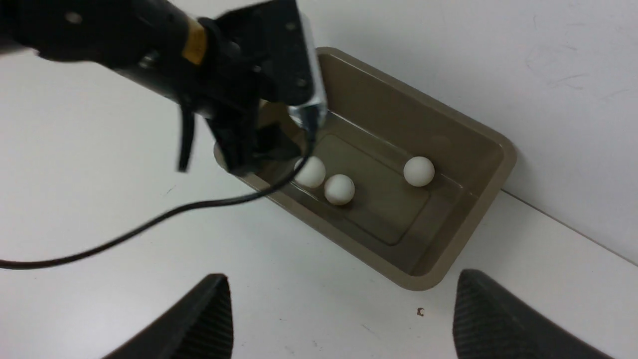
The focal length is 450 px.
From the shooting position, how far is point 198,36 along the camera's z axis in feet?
0.970

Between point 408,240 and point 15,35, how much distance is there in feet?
1.533

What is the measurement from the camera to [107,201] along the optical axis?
1.973 ft

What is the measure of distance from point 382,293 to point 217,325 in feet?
1.511

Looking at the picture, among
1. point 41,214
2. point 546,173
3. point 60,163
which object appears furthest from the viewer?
point 60,163

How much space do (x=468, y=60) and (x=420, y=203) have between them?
0.198 metres

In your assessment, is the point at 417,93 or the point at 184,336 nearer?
the point at 184,336

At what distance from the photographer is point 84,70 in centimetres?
71.3

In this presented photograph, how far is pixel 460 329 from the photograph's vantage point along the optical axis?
11.3 cm

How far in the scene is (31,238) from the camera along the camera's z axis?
0.573m

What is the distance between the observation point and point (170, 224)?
58.6cm

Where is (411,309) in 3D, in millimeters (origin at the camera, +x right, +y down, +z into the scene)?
(98, 144, 535)

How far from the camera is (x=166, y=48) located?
0.888 ft

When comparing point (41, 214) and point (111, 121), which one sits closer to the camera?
point (41, 214)

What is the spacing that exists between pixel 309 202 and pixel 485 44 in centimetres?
28.7

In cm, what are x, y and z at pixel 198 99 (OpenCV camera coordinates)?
(-8.8, -5.9, 30.7)

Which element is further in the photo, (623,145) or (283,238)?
(283,238)

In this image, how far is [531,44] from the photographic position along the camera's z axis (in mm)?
434

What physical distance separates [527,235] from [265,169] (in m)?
0.357

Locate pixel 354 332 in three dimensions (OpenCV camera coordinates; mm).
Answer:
(30, 167, 521)

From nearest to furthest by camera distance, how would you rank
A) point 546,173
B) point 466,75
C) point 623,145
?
point 623,145, point 466,75, point 546,173

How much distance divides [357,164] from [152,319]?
32.6 centimetres

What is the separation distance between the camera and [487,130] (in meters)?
0.545
